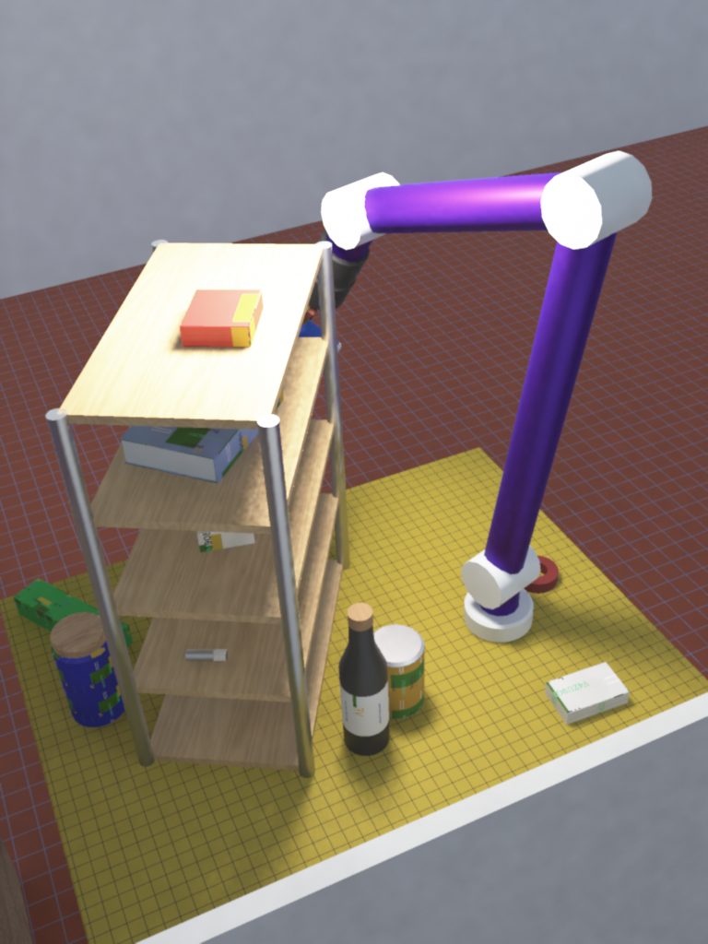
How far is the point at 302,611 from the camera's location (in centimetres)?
133.3

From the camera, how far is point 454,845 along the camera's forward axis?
0.801m

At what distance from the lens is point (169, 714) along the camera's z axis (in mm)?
1376

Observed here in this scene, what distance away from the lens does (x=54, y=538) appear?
9.054 ft

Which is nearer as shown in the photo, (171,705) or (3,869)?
(171,705)

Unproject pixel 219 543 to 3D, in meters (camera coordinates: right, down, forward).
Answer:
(-0.161, 0.086, 1.230)

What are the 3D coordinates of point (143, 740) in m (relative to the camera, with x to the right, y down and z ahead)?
(-0.265, 0.338, 1.293)

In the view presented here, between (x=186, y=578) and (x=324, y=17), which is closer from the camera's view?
(x=186, y=578)

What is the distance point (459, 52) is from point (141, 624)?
3.404m

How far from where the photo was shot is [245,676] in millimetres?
1250

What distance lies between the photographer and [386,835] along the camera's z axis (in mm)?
785

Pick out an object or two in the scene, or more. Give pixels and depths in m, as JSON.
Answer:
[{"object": "battery", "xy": [206, 654], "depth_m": 1.263}, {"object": "jar", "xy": [86, 669], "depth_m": 1.304}]

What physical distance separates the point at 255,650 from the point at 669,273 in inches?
118.80

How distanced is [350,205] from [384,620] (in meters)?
0.601

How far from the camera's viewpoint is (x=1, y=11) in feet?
11.062

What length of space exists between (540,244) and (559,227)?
3142 mm

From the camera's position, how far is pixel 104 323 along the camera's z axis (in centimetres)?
370.3

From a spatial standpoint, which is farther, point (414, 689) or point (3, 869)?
point (3, 869)
